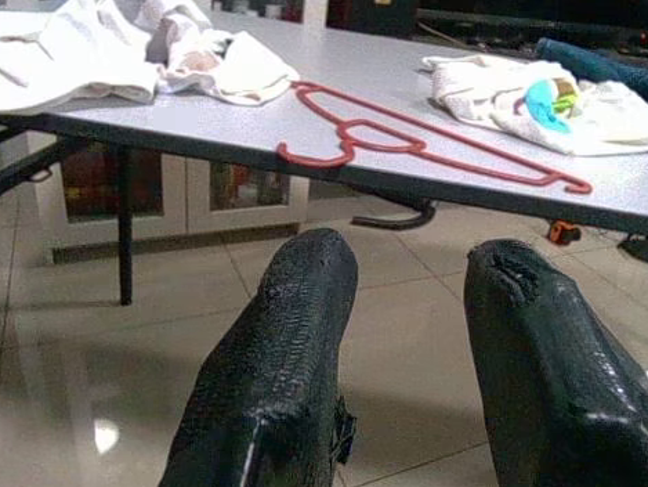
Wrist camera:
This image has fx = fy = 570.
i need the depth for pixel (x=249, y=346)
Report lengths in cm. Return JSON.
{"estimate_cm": 6.8}
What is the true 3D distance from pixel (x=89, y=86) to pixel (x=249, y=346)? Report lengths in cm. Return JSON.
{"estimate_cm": 51.0}
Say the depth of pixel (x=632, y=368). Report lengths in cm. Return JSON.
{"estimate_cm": 6.5}
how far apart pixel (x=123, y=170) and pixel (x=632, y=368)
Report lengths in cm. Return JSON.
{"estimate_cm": 134.7}
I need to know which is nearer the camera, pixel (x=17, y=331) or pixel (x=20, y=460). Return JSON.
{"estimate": "pixel (x=20, y=460)"}
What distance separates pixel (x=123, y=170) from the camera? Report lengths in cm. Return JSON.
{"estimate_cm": 130.5}
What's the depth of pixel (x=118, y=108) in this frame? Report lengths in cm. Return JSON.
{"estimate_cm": 53.0}
